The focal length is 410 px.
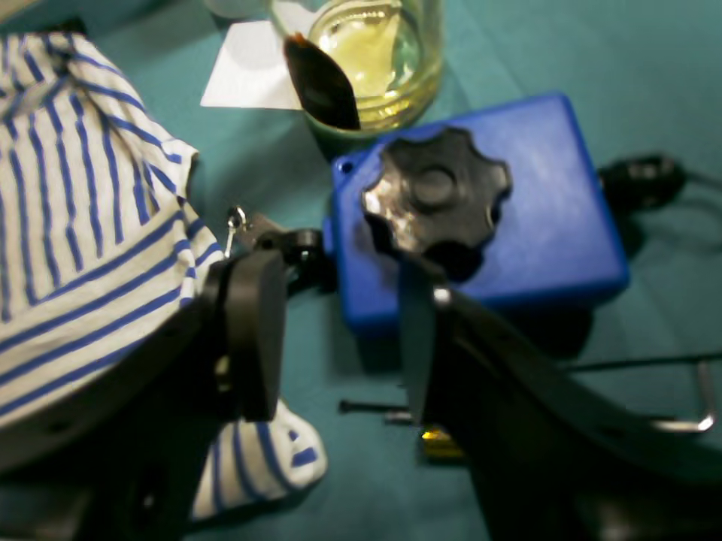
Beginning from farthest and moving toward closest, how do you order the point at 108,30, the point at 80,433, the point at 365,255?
1. the point at 108,30
2. the point at 365,255
3. the point at 80,433

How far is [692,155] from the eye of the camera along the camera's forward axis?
208mm

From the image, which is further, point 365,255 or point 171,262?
point 171,262

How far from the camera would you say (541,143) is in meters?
0.17

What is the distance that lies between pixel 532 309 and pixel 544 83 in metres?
0.13

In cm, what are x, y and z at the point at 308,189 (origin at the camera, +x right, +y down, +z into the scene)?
(-2.9, -4.5, 22.6)

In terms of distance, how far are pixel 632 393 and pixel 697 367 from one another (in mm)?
30

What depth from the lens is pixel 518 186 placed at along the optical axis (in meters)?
0.17

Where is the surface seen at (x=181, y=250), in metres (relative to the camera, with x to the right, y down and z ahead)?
(-0.096, -0.011, 0.216)

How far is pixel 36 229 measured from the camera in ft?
0.78

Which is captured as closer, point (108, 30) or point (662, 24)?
point (662, 24)

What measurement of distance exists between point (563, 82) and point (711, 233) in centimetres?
10.3

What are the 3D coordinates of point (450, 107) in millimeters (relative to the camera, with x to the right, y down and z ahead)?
(48, -89, 227)

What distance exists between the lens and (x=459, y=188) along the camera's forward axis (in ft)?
0.51

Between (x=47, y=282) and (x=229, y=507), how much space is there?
16.5 cm

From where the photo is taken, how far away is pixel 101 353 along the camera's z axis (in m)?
0.22

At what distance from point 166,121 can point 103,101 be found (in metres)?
0.04

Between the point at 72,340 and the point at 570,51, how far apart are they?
31.5 centimetres

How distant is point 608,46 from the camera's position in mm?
226

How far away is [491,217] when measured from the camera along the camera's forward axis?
6.10 inches

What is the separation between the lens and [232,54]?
0.832ft

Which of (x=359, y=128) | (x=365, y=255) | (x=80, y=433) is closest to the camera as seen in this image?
(x=80, y=433)

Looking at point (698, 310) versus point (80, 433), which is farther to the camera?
point (698, 310)
